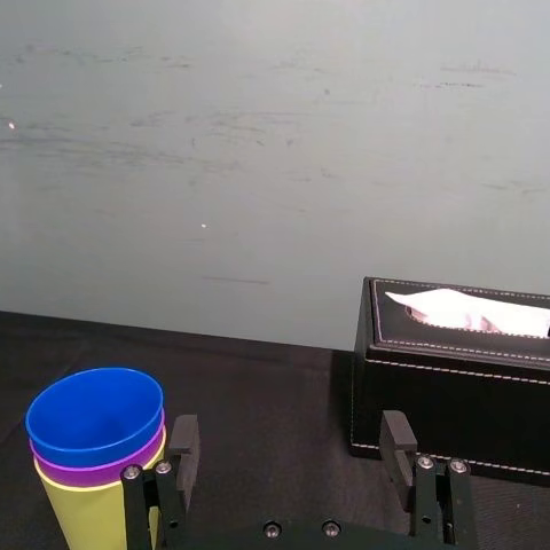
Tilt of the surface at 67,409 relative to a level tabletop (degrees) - 83 degrees
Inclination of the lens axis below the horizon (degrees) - 22 degrees
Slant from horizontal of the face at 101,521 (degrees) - 83 degrees
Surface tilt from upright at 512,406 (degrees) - 1 degree
